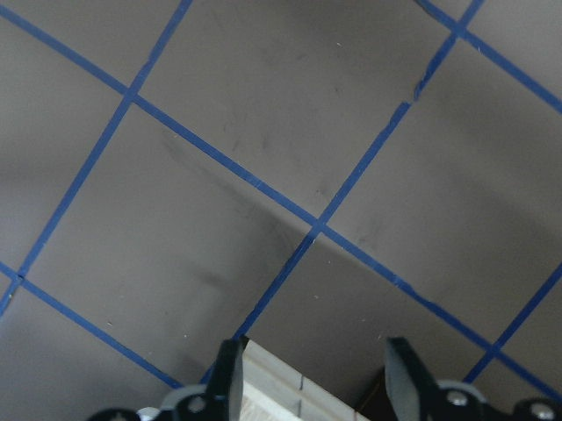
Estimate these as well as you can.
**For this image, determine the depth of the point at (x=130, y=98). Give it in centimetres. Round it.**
Close to 42 centimetres.

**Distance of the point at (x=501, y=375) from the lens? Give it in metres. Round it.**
0.45 metres, roughly.

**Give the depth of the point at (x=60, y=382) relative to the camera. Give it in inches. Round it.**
I'd estimate 18 inches.

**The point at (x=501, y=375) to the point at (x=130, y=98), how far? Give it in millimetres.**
Looks like 502 millimetres.

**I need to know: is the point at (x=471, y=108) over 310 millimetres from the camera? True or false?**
true

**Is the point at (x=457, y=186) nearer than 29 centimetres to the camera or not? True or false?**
false

